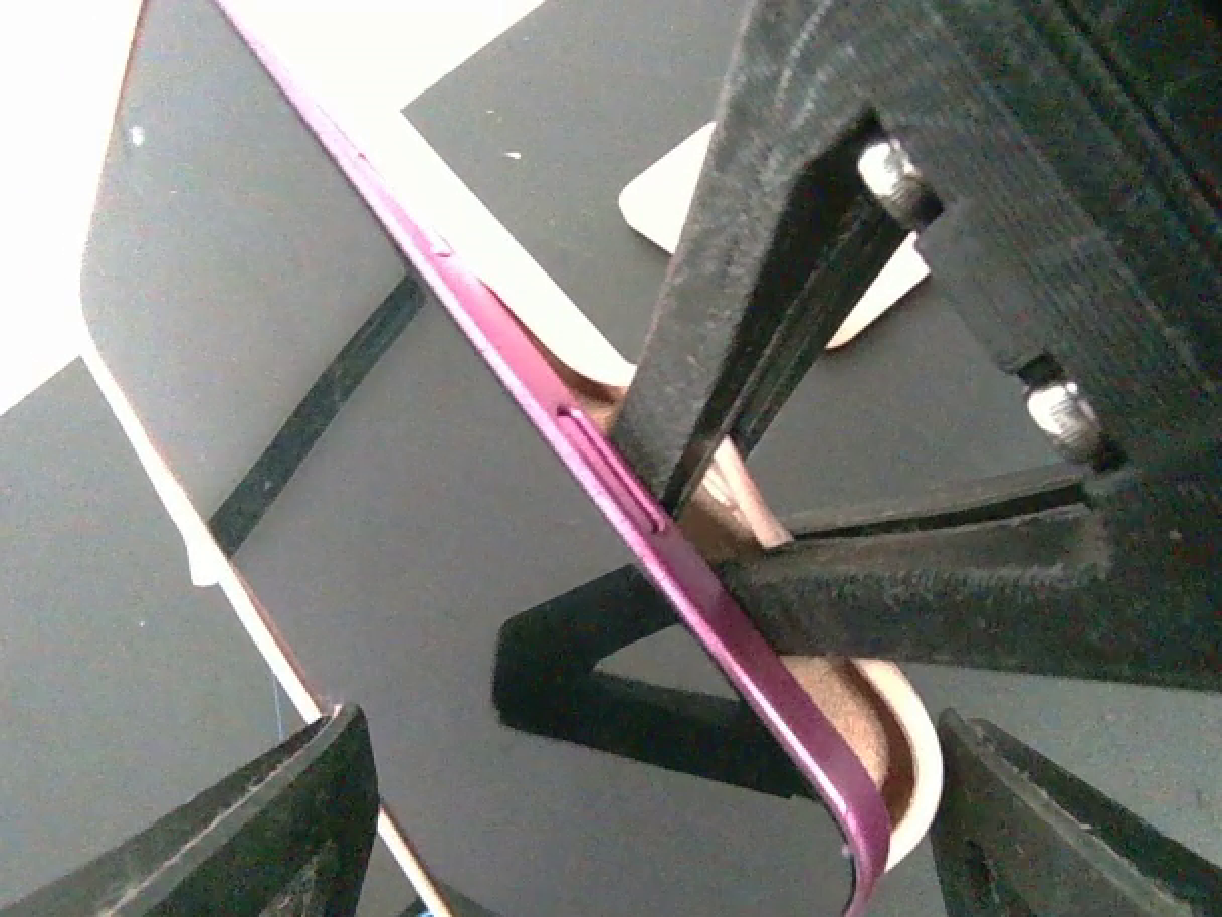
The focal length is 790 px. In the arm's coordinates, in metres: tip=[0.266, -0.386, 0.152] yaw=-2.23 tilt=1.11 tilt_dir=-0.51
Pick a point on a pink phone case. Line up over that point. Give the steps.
Pink phone case: at (664, 552)
Spot straight below the gripper: (650, 761)
Gap right in the image ~ 0.009 m
Gap up in the image ~ 0.015 m
Image right, in the arm's axes = (cos(yaw), sin(yaw)) = (cos(-2.23), sin(-2.23)) = (-0.612, -0.790)
Image up, in the arm's axes = (-sin(yaw), cos(yaw)) = (0.790, -0.612)
Move = gap right * image right + gap up * image up = 0.009 * (-0.612, -0.790) + 0.015 * (0.790, -0.612) = (0.006, -0.016) m
New position = tip + move = (0.266, -0.386) + (0.006, -0.016) = (0.272, -0.402) m
Distance to move = sqrt(0.006**2 + (-0.016)**2) = 0.017 m
Lined up before moving (within 0.02 m)? 0.017 < 0.02, so yes
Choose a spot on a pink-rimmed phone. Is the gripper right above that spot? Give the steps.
Pink-rimmed phone: at (167, 186)
Spot straight below the gripper: (650, 761)
Gap right in the image ~ -0.062 m
Gap up in the image ~ 0.076 m
Image right, in the arm's axes = (cos(yaw), sin(yaw)) = (cos(-2.23), sin(-2.23)) = (-0.612, -0.790)
Image up, in the arm's axes = (-sin(yaw), cos(yaw)) = (0.790, -0.612)
Move = gap right * image right + gap up * image up = -0.062 * (-0.612, -0.790) + 0.076 * (0.790, -0.612) = (0.098, 0.002) m
New position = tip + move = (0.266, -0.386) + (0.098, 0.002) = (0.364, -0.384) m
Distance to move = sqrt(0.098**2 + 0.002**2) = 0.098 m
Lined up (within 0.02 m)? 0.098 >= 0.02, so no
